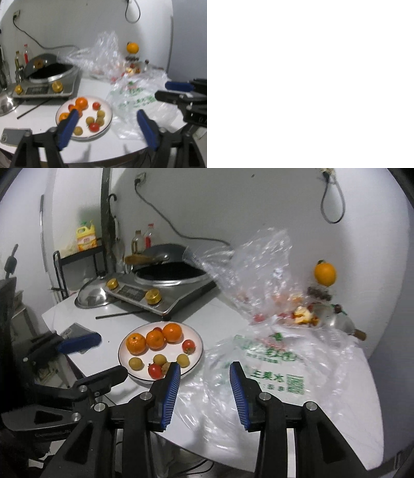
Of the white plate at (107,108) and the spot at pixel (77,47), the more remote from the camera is the spot at pixel (77,47).
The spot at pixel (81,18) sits 0.60 m from the camera.
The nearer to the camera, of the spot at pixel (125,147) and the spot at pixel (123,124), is the spot at pixel (125,147).
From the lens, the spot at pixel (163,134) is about 0.06 m away.
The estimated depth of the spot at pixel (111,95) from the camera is 0.40 m.
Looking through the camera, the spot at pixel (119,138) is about 0.23 m away.
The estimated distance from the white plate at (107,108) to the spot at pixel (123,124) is 0.07 m.
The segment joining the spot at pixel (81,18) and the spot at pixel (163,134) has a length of 0.80 m.
